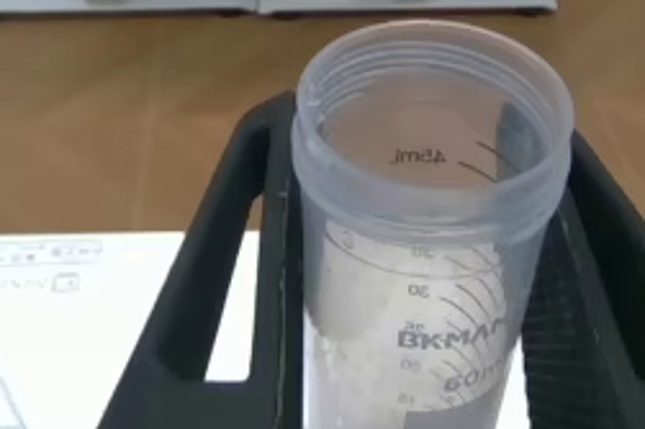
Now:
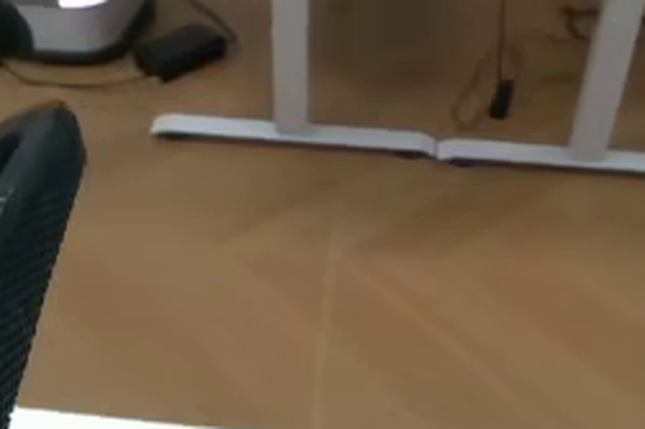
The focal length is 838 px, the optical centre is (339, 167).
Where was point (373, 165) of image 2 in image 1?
[193, 27]
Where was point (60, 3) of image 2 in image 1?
out of view
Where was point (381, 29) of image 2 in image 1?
out of view
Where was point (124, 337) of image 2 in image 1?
out of view
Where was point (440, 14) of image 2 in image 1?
out of view
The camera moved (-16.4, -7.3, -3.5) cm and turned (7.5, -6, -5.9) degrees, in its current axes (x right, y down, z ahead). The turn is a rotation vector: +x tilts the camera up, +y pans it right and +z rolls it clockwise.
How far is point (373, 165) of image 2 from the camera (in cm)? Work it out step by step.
In image 1: (193, 27)
Lens distortion: small
With the camera's turn undone = (193, 27) rotated by (-7.5, 6, 5.9) degrees = (293, 129)
Disparity in x = 293 − 373 = -80 px
Pixels from centre = 293 − 339 = -46 px
Depth = (focal length × move right − pixels from centre × move ahead) ÷ disparity = (838 × (-16.4) − (-46) × (-3.5)) ÷ (-80) = (-13743.2 − 161) ÷ (-80) = -13904.2 ÷ (-80) = 173.8 cm
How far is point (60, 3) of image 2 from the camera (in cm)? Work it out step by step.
In image 1: out of view, so can't triangulate
Depth by eye ≈ 189.2 cm
